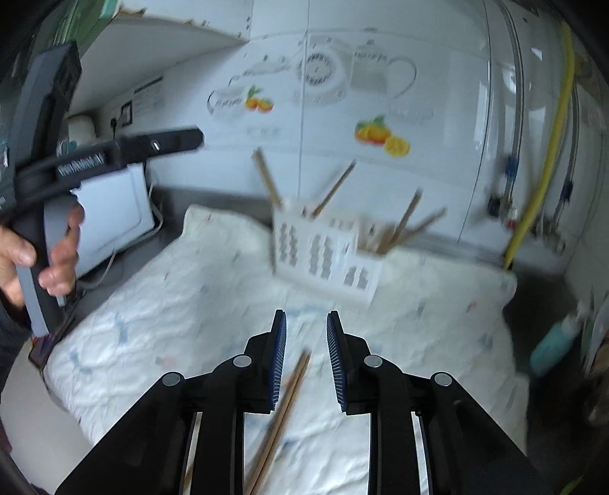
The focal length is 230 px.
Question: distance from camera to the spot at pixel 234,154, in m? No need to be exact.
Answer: 0.47 m

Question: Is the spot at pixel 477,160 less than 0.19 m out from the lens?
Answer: No

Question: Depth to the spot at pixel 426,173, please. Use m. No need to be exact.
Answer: 0.35 m

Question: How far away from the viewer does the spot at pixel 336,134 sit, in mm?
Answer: 374 mm

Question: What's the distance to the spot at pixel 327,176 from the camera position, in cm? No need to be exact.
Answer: 42 cm

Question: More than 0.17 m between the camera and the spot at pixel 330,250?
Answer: Yes

